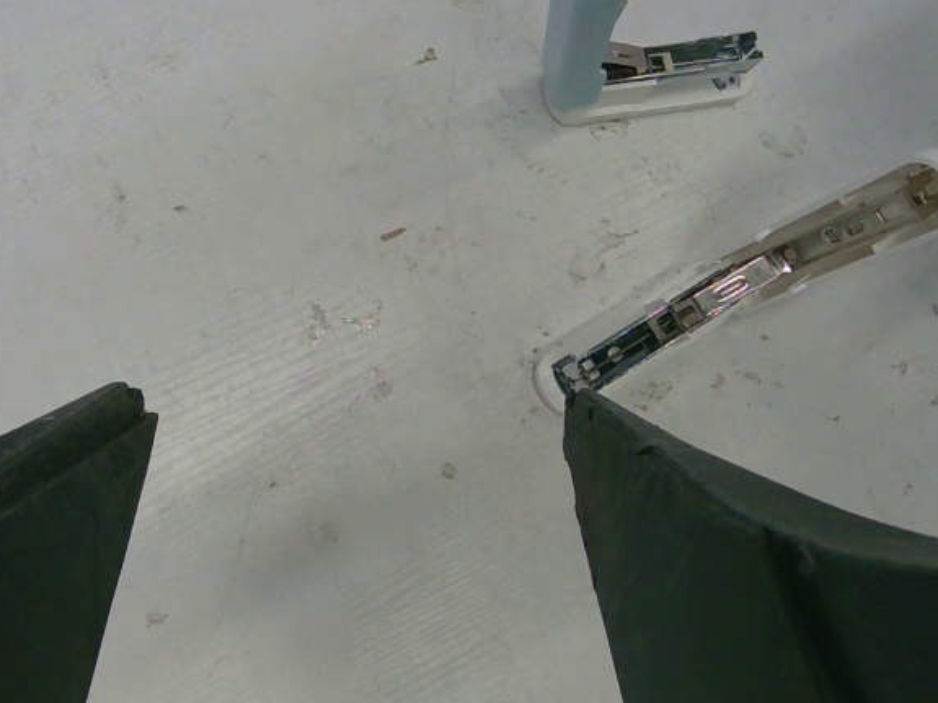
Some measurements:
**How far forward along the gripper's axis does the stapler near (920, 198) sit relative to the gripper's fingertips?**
101 millimetres

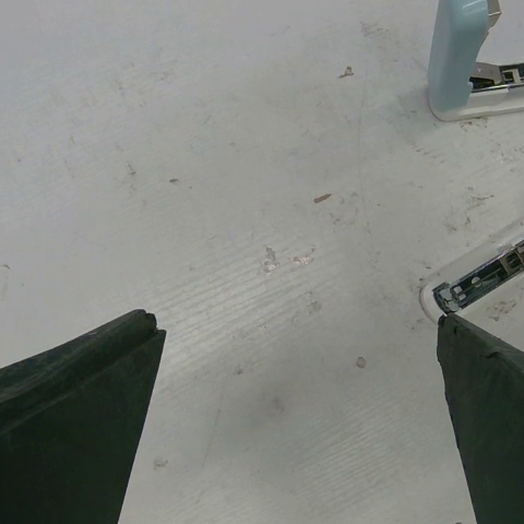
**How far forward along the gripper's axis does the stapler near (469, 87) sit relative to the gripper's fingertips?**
181 millimetres

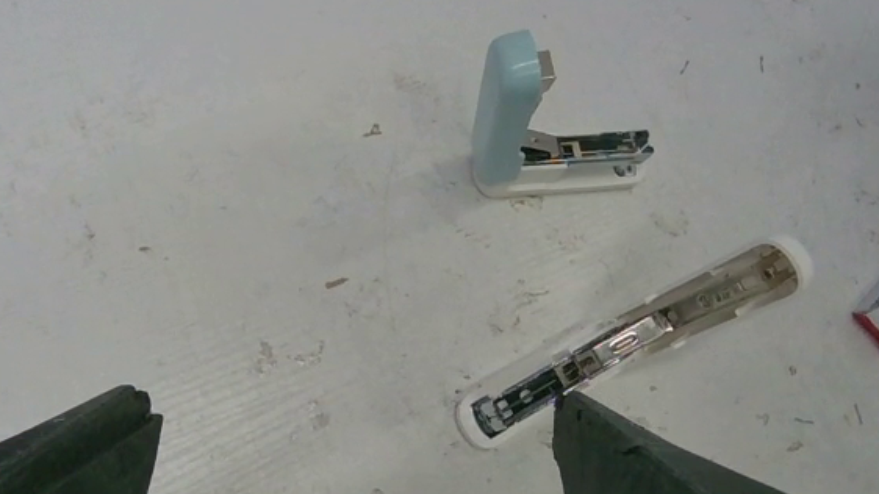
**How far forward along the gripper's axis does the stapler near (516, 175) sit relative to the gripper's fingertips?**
205 millimetres

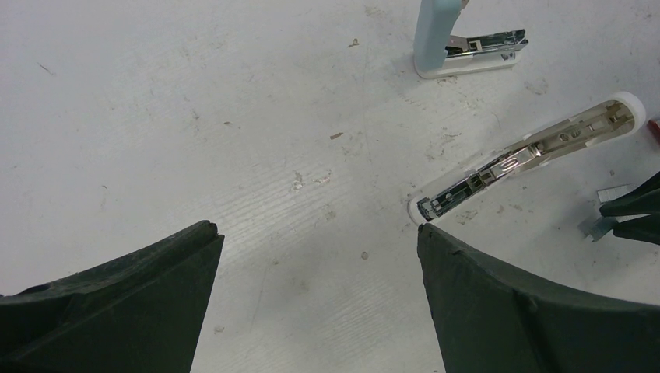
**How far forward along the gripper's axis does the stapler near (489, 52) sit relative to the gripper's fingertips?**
211 millimetres

